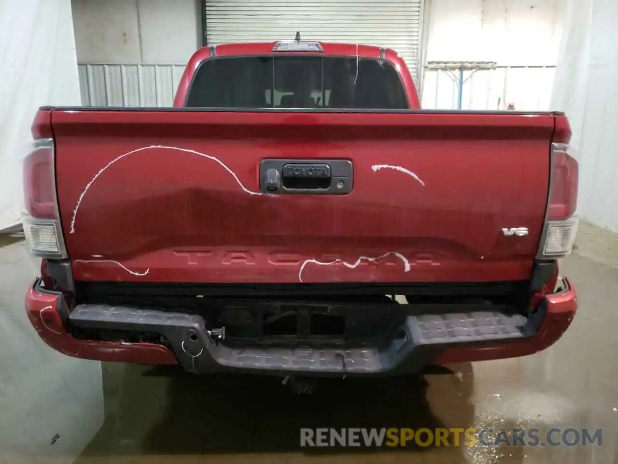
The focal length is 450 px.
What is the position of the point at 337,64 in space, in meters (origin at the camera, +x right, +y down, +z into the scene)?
(0.20, -1.18, 3.14)

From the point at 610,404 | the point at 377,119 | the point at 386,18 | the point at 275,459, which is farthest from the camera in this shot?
the point at 386,18

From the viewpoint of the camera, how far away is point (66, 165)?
169 centimetres

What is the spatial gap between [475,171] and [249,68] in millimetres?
1998

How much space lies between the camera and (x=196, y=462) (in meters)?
2.08

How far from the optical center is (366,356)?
1.88 metres

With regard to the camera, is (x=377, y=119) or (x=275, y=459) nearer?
(x=377, y=119)

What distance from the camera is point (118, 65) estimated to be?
9.06 m

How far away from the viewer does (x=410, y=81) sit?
321cm

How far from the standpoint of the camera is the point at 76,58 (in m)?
7.14

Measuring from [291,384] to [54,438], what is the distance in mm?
1243

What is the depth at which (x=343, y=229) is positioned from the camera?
1.78 meters

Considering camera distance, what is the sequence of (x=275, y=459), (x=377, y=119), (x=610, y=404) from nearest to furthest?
(x=377, y=119) < (x=275, y=459) < (x=610, y=404)

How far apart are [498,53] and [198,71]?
7.53 metres

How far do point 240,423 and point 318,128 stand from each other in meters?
1.60

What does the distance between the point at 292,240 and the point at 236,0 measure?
8.43 meters

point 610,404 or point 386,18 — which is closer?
point 610,404

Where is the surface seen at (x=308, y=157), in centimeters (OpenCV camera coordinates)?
(0, -29, 173)

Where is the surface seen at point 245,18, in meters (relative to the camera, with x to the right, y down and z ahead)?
(-1.24, -4.20, 8.80)

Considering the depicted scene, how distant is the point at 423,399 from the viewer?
2.59 meters

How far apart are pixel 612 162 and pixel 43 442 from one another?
7.23m

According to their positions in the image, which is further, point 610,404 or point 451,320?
point 610,404

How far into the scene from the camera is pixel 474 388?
2.71m
